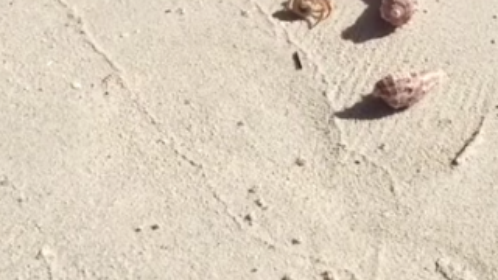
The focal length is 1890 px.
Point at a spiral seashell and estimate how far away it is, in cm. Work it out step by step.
Position in the image: (406, 87)
Opposite edges: (375, 95), (444, 78)
Size in pixels = sqrt((444 - 375)**2 + (95 - 78)**2) = 71 px
Real size ~ 1.6 cm
Depth = focal length * real size / size in pixels = 1890 * 1.6 / 71 = 42.6 cm
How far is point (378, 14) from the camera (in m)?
0.457
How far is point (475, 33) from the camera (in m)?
0.455
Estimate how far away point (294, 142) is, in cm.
42.0
